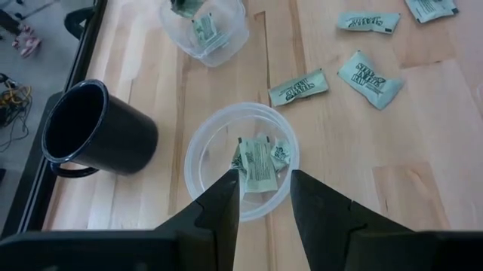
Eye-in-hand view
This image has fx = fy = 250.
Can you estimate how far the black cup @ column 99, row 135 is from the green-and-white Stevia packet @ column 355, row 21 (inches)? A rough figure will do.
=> Close to 12 inches.
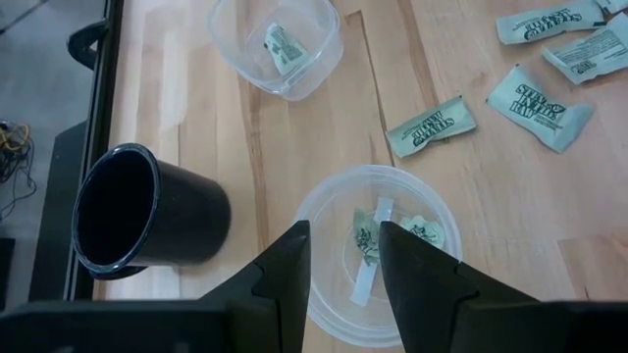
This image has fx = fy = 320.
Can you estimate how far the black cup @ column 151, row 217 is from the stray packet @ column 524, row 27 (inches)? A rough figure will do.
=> Close to 12 inches.
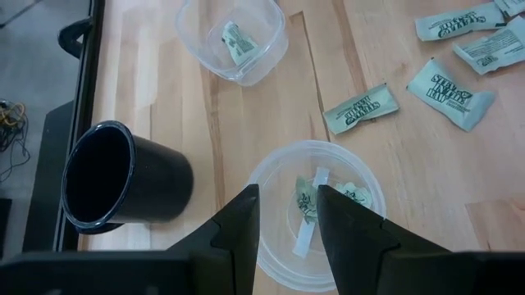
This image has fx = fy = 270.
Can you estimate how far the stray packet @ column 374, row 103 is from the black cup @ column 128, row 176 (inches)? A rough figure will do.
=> Close to 9 inches.
